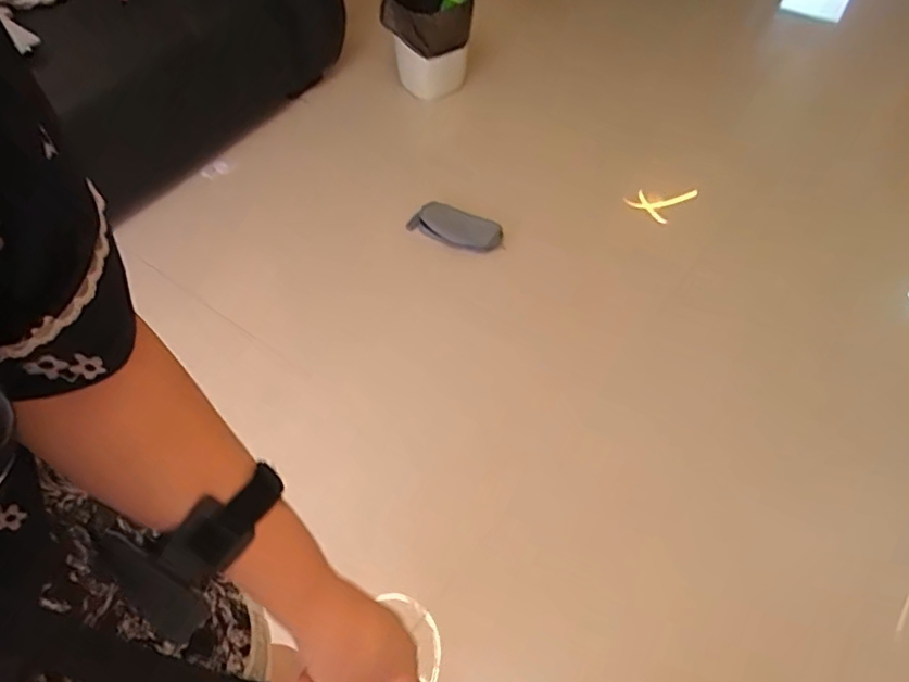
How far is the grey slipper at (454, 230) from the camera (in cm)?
179.6
